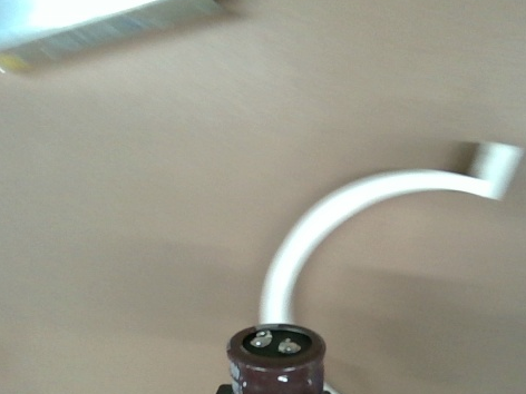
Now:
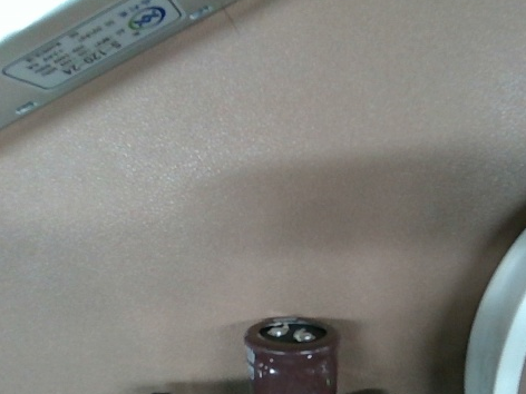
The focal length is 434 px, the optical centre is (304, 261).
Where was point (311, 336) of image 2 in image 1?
moved
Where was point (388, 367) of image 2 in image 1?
[239, 263]
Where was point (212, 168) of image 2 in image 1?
[157, 118]
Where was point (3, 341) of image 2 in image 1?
[23, 189]
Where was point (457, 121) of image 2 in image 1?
[304, 127]
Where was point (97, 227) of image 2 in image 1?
[86, 136]
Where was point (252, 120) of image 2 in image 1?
[185, 95]
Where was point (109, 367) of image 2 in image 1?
[81, 220]
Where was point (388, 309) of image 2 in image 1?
[245, 229]
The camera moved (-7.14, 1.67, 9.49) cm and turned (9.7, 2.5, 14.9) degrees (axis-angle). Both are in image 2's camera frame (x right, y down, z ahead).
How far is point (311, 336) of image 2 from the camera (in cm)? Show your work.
In image 1: it moved, so can't triangulate
Estimated depth: about 13.5 cm
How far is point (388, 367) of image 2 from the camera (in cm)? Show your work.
In image 1: (239, 263)
Lens distortion: small
Corrected for the turn = (239, 263) rotated by (-9.7, -2.5, -14.9) degrees = (231, 356)
Parallax in x = 231 - 388 = -157 px
Pixels from centre = 231 - 304 = -73 px
Depth = (focal length * move right - pixels from centre * move ahead) / parallax = (434 * (-7.14) - (-73) * 9.49) / (-157) = (-3098.76 - (-692.77)) / (-157) = -2405.99 / (-157) = 15.3 cm
